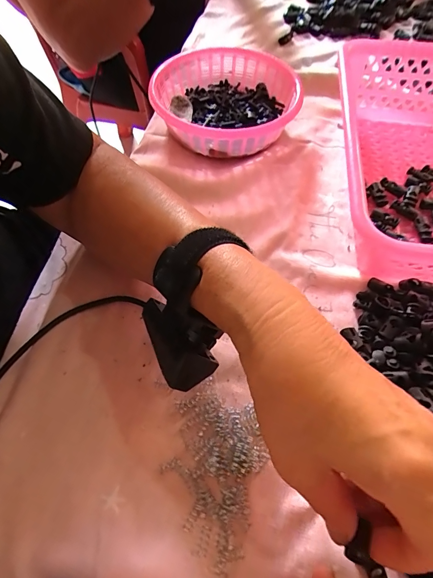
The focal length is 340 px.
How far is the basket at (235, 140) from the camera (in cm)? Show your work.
Endpoints: (148, 98), (303, 98)
True size: about 18.4 cm
Size in the image = 303 - 148 = 155 px
Depth = focal length * true size / size in the image = 340 * 18.4 / 155 = 40.4 cm
